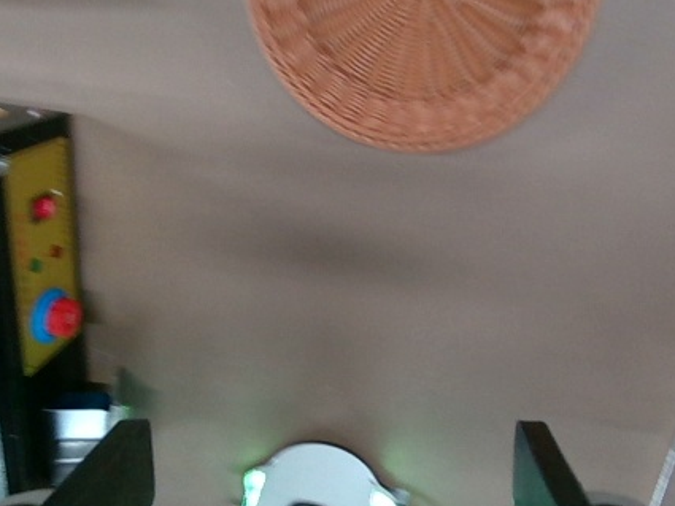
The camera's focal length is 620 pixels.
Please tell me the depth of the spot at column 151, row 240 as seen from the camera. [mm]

approx. 694 mm

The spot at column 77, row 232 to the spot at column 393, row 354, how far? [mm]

approx. 377 mm

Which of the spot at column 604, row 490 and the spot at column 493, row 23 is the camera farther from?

the spot at column 604, row 490

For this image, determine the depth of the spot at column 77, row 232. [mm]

approx. 706 mm

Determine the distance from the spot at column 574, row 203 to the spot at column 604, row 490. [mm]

approx. 363 mm

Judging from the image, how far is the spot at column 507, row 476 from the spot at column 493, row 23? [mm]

approx. 517 mm

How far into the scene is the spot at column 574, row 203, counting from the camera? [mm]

approx. 592 mm

